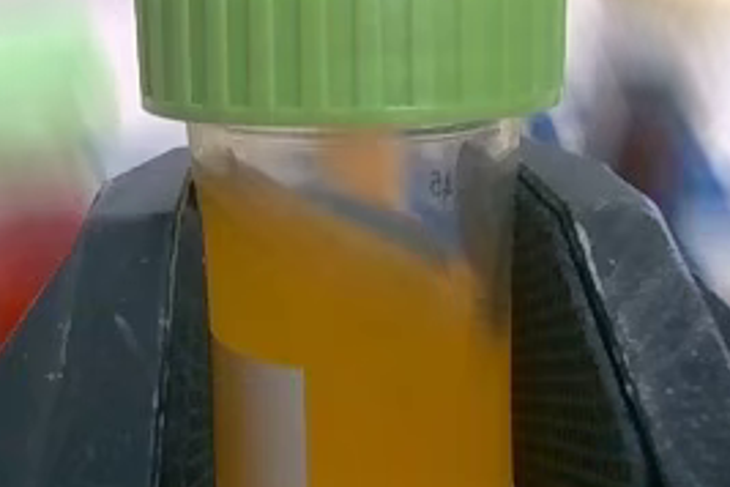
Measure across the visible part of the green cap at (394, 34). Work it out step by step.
True size ≈ 3.1 cm
Edge pixels: (138, 34), (564, 34)
Apparent size = 564 − 138 = 426 px
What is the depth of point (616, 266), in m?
0.072
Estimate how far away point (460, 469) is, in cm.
8.2
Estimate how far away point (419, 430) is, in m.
0.080
